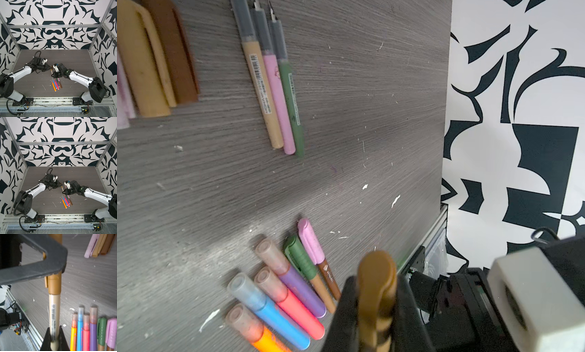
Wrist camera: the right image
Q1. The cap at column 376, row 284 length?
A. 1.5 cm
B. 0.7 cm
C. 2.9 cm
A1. C

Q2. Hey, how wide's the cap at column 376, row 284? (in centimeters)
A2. 1.2 cm

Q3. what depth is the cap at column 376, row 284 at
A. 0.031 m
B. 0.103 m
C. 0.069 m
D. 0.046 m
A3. C

